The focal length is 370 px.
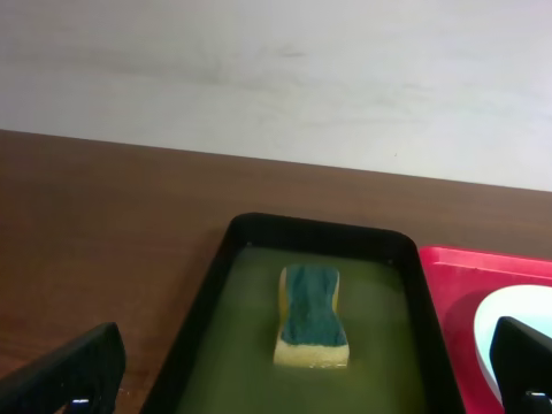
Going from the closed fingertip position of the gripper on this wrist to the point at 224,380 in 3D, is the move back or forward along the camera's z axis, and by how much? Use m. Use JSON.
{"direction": "forward", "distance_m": 0.175}

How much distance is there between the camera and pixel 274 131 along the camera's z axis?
23.98 inches

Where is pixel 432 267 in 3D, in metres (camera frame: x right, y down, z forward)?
(0.172, 0.066, 0.395)

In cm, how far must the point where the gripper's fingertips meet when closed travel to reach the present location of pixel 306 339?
19.2

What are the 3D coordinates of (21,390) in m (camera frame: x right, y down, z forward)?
(-0.043, 0.031, 0.067)

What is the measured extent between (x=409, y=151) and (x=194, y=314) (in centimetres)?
45.5

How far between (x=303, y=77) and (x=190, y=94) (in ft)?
0.585

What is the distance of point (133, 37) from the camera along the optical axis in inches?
22.34

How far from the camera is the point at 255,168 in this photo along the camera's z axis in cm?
59.8

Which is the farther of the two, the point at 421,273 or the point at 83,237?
the point at 83,237

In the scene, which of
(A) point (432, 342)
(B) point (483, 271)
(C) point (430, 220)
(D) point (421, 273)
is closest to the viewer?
(A) point (432, 342)

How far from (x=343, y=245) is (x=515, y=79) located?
392 mm

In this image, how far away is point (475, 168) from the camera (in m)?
0.599

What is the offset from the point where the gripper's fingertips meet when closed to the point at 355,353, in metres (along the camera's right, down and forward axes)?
(0.056, 0.083, 0.197)

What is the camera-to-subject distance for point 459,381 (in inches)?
10.81

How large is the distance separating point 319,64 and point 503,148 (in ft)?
1.079

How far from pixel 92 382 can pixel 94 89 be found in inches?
24.49

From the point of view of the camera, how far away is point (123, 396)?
0.860 ft

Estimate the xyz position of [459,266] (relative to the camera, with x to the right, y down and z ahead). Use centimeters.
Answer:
(20.5, 6.6, 39.9)

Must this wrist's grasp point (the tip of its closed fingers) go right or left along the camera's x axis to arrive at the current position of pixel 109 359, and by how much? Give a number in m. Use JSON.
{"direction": "left", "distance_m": 0.047}

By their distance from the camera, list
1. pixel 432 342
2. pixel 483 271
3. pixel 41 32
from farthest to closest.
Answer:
pixel 41 32
pixel 483 271
pixel 432 342

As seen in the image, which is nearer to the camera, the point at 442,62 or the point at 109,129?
the point at 442,62

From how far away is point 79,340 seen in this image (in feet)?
0.278

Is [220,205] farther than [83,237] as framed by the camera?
Yes

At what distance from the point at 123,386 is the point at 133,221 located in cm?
21.6

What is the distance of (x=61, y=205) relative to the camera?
1.542 feet

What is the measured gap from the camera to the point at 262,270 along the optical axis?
0.374 meters
